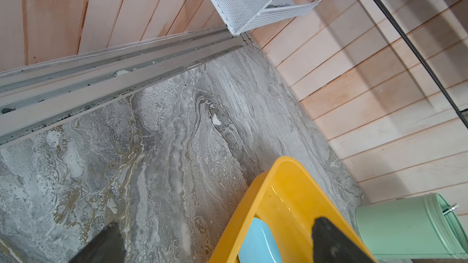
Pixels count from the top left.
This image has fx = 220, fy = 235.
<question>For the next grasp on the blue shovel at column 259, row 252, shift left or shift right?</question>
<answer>Right</answer>
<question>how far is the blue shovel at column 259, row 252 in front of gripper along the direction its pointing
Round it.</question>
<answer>0.10 m</answer>
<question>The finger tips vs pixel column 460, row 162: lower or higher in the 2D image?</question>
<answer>Lower</answer>
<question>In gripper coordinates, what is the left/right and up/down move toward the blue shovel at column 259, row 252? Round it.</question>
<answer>0.05 m to the right, 0.19 m down</answer>
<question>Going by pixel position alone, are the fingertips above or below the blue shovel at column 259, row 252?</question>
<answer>Above</answer>
